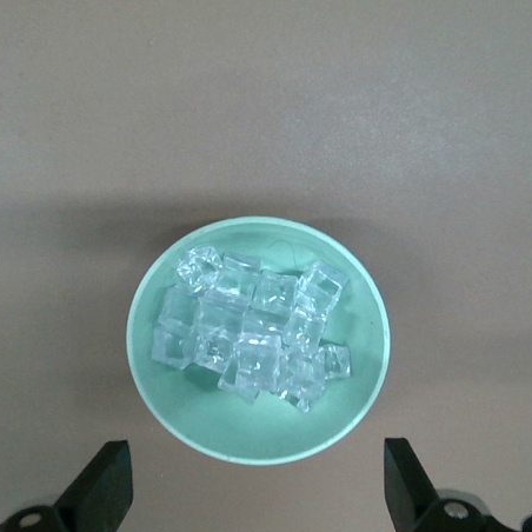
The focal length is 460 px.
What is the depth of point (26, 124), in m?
0.255
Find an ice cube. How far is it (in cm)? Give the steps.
Pixel: (199, 265)
Opposite edges: (185, 282), (216, 250)
Span in the image = sqrt((216 - 185)^2 + (282 - 250)^2) = 45 px
True span ≈ 2.5 cm
Depth = focal length * true span / span in the image = 460 * 2.5 / 45 = 25.6 cm
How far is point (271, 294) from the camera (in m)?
0.259
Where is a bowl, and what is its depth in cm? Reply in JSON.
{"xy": [265, 432], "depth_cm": 26.7}
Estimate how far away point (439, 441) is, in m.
0.305
